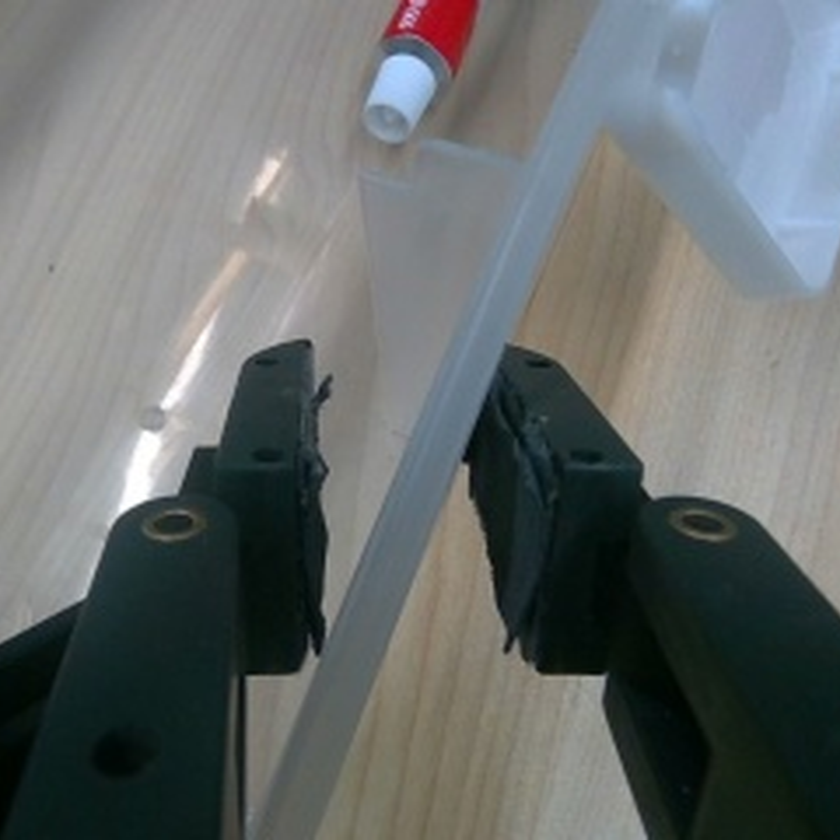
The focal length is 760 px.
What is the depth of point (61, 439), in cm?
18.1
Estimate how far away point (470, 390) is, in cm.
9.2
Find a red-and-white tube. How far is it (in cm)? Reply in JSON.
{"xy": [411, 54], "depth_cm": 18.8}
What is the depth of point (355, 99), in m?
0.208
